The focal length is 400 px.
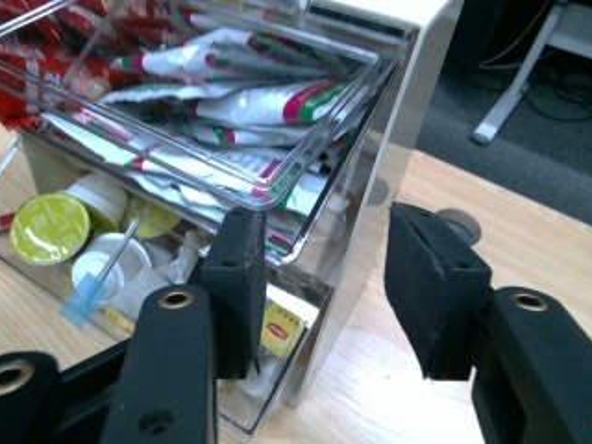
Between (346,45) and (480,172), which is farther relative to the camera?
(480,172)

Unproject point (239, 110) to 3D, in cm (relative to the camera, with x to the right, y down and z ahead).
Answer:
(-2.4, -4.7, 16.8)

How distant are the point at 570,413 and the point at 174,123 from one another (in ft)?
0.571

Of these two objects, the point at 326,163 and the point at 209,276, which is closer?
the point at 209,276

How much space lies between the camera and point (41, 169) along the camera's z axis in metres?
0.311

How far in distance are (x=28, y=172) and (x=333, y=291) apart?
25.8 centimetres

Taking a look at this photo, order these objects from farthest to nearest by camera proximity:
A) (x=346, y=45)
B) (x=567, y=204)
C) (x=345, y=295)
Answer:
(x=567, y=204) → (x=345, y=295) → (x=346, y=45)

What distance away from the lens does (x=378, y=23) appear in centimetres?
14.5

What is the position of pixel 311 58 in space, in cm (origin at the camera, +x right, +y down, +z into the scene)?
(0.7, -7.1, 17.5)

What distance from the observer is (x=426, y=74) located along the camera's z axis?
173mm

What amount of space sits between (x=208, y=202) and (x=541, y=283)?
342mm

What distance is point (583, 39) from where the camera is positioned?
1.418 metres

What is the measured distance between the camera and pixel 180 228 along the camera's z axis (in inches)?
11.74

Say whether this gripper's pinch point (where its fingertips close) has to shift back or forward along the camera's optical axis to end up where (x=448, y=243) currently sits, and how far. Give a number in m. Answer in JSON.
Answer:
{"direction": "back", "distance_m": 0.030}

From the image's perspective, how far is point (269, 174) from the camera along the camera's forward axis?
0.521 ft

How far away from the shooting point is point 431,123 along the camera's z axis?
1.563 meters

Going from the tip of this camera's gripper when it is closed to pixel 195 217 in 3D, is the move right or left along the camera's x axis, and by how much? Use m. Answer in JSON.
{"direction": "left", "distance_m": 0.044}

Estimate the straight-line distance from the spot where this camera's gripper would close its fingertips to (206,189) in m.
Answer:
0.061

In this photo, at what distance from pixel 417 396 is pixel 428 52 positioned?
24.6cm

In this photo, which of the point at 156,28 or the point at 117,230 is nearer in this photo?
the point at 156,28

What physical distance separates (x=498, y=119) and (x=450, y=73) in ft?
1.296

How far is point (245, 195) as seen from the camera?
0.150m

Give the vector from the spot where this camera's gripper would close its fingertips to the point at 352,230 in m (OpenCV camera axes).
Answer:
(0.019, -0.003, 0.078)

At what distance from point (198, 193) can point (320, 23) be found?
82mm

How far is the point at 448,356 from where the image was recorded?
78 mm

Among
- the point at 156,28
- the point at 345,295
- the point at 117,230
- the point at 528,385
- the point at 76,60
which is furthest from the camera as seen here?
the point at 117,230

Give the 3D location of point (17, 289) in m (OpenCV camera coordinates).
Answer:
(-0.242, 0.059, 0.346)
